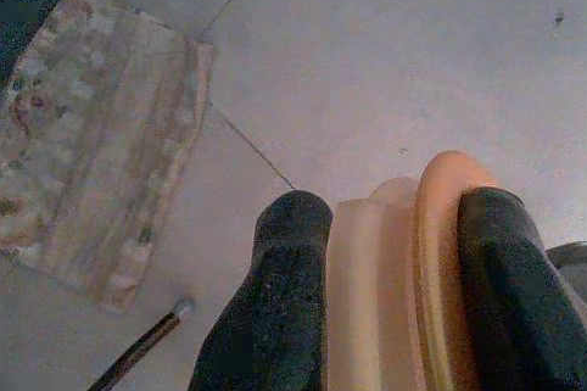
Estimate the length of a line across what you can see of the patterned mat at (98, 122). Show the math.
Real size ≈ 38.5 cm
Edge pixels: (25, 263), (154, 17)
Apparent size = √((154 - 25)² + (263 - 17)²) = 278 px
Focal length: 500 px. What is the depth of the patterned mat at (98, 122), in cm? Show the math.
Distance from the camera = focal length · real size / apparent size = 500 · 38.5 / 278 = 69.2 cm
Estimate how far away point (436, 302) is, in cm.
7.0
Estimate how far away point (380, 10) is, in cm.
61.8
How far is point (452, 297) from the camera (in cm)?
7.3
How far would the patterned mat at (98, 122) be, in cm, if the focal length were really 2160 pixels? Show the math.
Distance from the camera = focal length · real size / apparent size = 2160 · 38.5 / 278 = 299.1 cm
